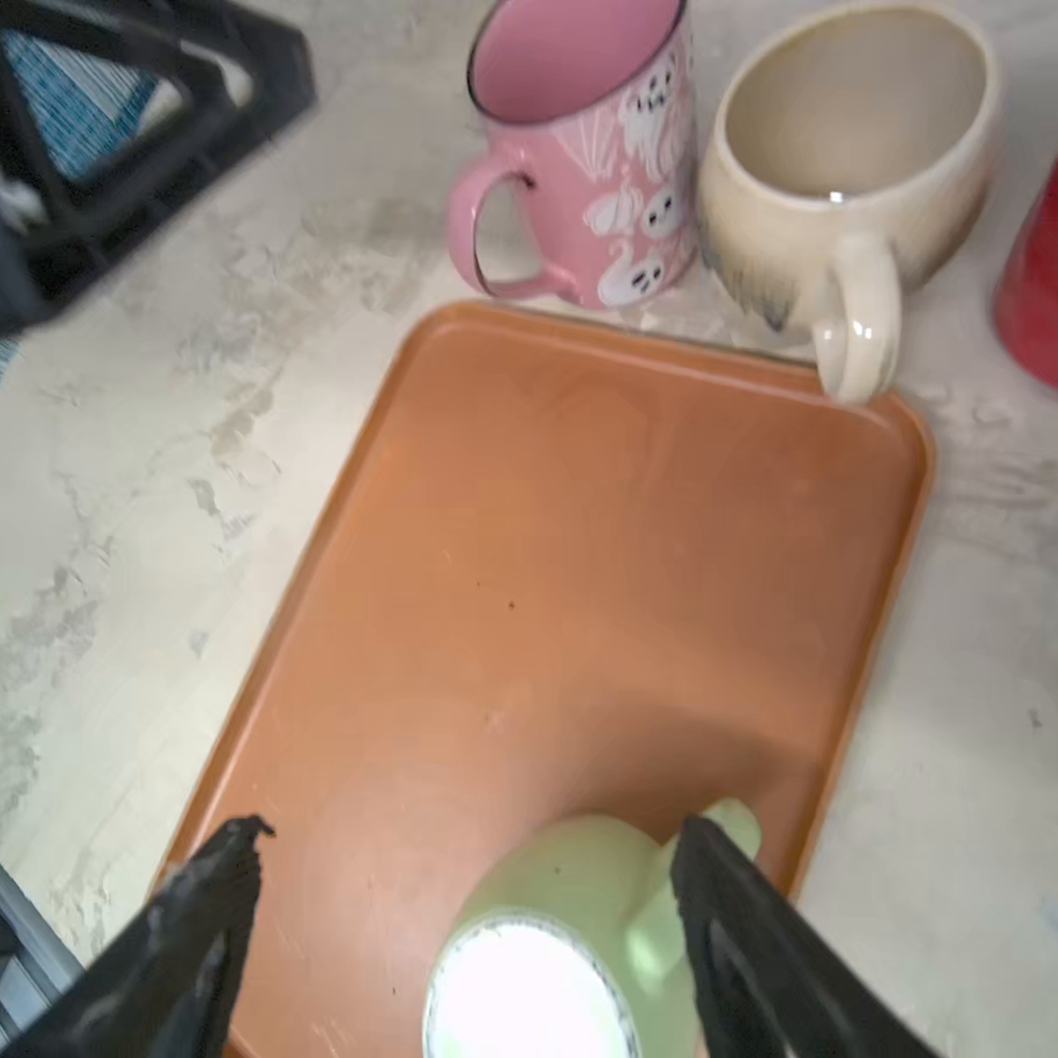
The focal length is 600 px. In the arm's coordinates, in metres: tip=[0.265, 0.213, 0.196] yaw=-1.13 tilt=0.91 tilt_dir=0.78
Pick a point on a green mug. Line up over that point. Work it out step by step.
Green mug: pixel (546, 871)
Where the gripper would land: (628, 802)
Offset right in the image ≈ -0.013 m
Offset up in the image ≈ -0.014 m
Image right, in the arm's axes = (cos(yaw), sin(yaw)) = (cos(-1.13), sin(-1.13)) = (0.427, -0.904)
Image up, in the arm's axes = (-sin(yaw), cos(yaw)) = (0.904, 0.427)
Move = offset right × image right + offset up × image up = -0.013 × (0.427, -0.904) + (-0.014) × (0.904, 0.427) = (-0.018, 0.006) m
Target = tip + move = (0.265, 0.213) + (-0.018, 0.006) = (0.247, 0.219) m
Length of the move = √((-0.018)² + 0.006²) = 0.019 m
Lined up before the move (within 0.02 m)? 0.019 < 0.02, so yes
